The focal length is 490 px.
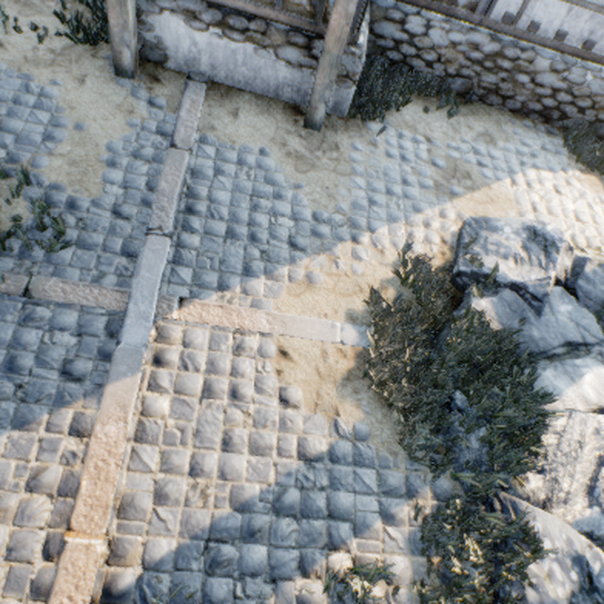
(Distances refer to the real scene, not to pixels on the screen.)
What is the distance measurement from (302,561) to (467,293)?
352 cm

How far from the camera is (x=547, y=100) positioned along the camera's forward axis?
27.6ft

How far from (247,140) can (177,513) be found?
4802 millimetres

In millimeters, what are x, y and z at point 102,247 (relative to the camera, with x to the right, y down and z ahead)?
(-2115, -553, 5296)

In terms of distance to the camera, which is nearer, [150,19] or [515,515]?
[515,515]

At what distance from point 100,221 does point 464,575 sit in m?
5.03

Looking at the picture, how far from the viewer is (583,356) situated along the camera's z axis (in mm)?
5603

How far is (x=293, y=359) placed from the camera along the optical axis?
197 inches

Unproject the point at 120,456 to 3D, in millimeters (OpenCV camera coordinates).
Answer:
(-1527, 1320, 4048)

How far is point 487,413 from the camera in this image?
16.0 ft

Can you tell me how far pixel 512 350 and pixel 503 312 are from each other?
0.61 meters

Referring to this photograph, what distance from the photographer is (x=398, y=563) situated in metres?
4.08

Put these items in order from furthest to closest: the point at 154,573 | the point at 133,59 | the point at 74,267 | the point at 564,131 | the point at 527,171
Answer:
the point at 564,131
the point at 527,171
the point at 133,59
the point at 74,267
the point at 154,573

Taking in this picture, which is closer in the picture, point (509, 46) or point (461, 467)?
point (461, 467)

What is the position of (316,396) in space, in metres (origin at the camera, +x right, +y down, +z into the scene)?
(0.15, 0.96, 4.83)

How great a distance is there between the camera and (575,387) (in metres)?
5.26

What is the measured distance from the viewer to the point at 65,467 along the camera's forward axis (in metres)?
3.96

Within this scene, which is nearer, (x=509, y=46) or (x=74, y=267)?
(x=74, y=267)

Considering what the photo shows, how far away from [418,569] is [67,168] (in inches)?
220

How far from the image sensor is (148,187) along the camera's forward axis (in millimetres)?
5923

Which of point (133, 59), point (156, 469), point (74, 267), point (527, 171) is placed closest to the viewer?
point (156, 469)

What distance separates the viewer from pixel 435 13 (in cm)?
777

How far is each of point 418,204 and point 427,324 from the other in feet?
7.11
